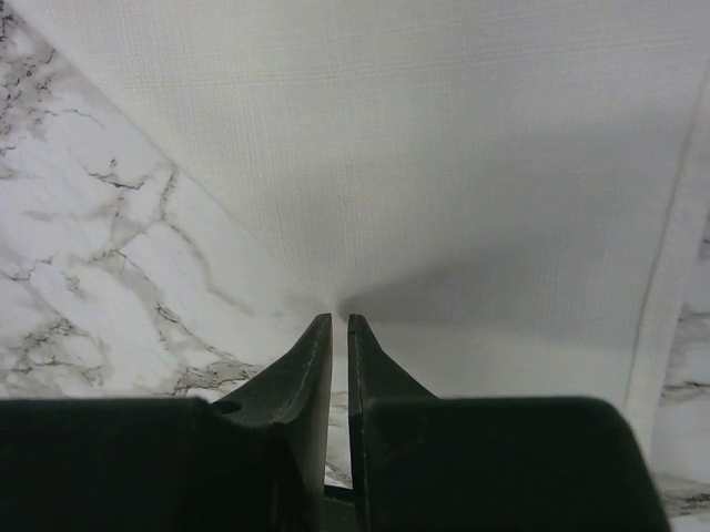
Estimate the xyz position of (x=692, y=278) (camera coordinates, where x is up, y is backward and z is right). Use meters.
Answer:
(-0.003, -0.119, 0.093)

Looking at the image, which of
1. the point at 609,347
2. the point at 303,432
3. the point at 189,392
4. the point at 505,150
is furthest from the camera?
the point at 189,392

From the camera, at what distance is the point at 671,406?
0.471 feet

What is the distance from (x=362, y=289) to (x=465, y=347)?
4.3 centimetres

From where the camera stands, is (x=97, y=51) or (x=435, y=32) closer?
(x=435, y=32)

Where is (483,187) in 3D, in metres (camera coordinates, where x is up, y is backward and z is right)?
(0.023, -0.125, 0.036)

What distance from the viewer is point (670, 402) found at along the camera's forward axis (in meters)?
0.143

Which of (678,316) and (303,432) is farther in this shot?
(678,316)

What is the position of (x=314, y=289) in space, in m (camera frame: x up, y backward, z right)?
(-0.008, -0.170, -0.017)

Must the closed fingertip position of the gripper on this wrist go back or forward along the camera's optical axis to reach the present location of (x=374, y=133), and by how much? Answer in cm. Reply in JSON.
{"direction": "back", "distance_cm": 2.1}

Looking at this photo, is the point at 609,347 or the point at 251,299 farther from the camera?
the point at 251,299

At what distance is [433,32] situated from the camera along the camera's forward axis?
10.7 cm

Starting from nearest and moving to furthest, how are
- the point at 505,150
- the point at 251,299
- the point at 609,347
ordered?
the point at 505,150 < the point at 609,347 < the point at 251,299

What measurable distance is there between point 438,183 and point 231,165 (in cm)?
7.2

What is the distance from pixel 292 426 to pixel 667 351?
12.2 centimetres

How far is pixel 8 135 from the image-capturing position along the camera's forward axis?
7.38 inches

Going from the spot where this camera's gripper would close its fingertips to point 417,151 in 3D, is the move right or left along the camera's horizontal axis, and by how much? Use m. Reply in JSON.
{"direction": "right", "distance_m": 0.023}

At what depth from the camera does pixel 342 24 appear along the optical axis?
114 millimetres

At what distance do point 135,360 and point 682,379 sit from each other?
0.262 metres

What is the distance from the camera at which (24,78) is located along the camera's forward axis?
6.55 inches

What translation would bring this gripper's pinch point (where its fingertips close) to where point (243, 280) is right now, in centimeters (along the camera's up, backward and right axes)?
(1.4, -3.5, -4.2)

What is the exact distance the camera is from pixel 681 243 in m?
0.115

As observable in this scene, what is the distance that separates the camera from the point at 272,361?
0.208 metres

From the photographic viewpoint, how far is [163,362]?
244 mm

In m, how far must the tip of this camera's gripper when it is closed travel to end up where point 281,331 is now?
0.053

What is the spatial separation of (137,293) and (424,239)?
153 mm

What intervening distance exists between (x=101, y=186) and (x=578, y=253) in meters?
0.186
